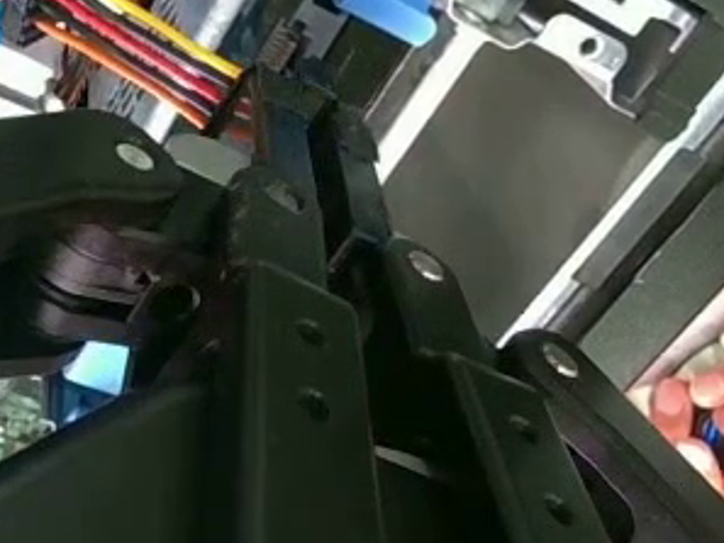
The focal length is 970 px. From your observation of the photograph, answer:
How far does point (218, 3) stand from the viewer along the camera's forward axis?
0.162 meters

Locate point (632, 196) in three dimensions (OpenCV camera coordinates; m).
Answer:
(0.048, -0.014, 0.183)

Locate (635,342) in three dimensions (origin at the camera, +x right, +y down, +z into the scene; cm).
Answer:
(5.1, 1.3, 19.5)

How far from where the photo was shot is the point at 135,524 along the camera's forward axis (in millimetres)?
75

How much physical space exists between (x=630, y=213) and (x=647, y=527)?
3.33 inches

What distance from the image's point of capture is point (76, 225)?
0.104m

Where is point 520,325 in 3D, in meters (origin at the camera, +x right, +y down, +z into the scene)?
(0.030, 0.010, 0.195)

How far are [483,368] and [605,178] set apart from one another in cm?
9.5

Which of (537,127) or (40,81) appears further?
(40,81)

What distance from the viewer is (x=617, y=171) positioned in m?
0.189

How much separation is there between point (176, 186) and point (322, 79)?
58 millimetres

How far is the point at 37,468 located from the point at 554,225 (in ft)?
0.478

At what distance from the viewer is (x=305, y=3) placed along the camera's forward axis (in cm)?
16.0

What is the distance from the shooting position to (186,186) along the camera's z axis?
4.75 inches

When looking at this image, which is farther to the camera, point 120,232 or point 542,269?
point 542,269

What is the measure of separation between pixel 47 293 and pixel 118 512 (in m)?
0.042

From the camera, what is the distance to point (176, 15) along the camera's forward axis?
184 millimetres

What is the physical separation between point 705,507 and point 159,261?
0.067 metres

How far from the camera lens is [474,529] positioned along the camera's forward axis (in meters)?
0.091

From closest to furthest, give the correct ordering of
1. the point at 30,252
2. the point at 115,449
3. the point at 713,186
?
the point at 115,449
the point at 30,252
the point at 713,186

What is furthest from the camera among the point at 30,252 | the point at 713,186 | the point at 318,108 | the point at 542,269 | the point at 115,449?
the point at 542,269

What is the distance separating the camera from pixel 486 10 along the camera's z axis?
16.4 centimetres

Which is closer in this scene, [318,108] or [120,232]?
[120,232]
